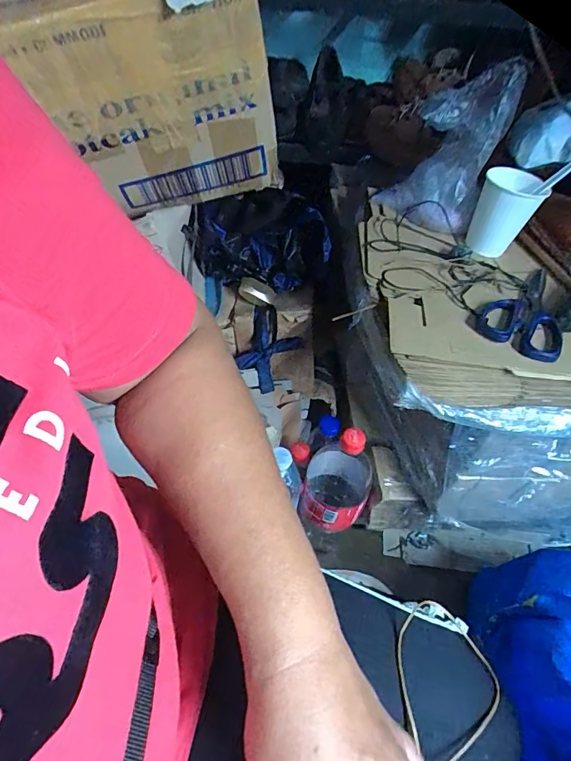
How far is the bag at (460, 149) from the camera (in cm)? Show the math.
Edges: (516, 56), (441, 233)
Real size across the view: about 24.3 cm
Apparent size = sqrt((516 - 441)^2 + (233 - 56)^2) = 192 px
Focal length: about 440 px
Distance = focal length * real size / apparent size = 440 * 24.3 / 192 = 55.7 cm
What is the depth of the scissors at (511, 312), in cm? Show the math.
Edges: (473, 328), (562, 329)
Real size across the view: about 9.8 cm
Apparent size = sqrt((562 - 473)^2 + (329 - 328)^2) = 89 px
Distance = focal length * real size / apparent size = 440 * 9.8 / 89 = 48.4 cm
